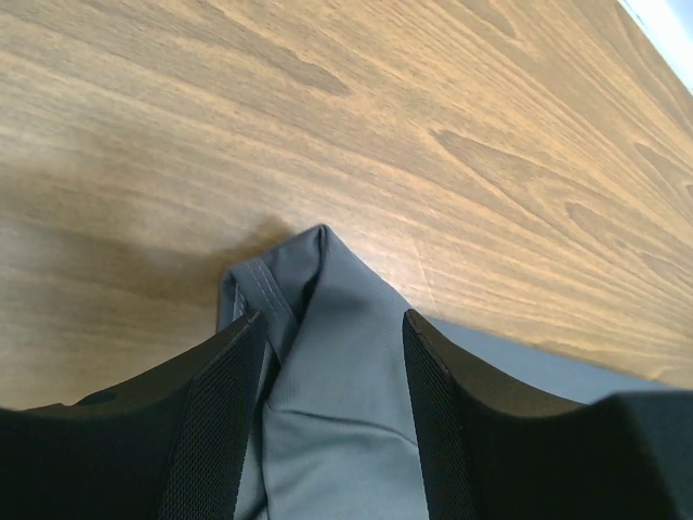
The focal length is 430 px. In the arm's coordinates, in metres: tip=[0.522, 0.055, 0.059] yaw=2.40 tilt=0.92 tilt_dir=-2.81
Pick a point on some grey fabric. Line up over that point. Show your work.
Grey fabric: pixel (332, 454)
Going straight down, the gripper lands at: (294, 304)
Error right in the picture ≈ 0.019 m
Error up in the picture ≈ -0.072 m
Picture right, in the arm's axes = (cos(yaw), sin(yaw)) = (cos(2.40), sin(2.40)) = (-0.737, 0.675)
Picture up, in the arm's axes = (-sin(yaw), cos(yaw)) = (-0.675, -0.737)
Move = error right * picture right + error up * picture up = 0.019 * (-0.737, 0.675) + (-0.072) * (-0.675, -0.737) = (0.035, 0.066) m
New position = tip + move = (0.522, 0.055) + (0.035, 0.066) = (0.557, 0.121) m
Length of the move = sqrt(0.035^2 + 0.066^2) = 0.075 m
Already lined up (within 0.02 m)? 0.075 >= 0.02, so no
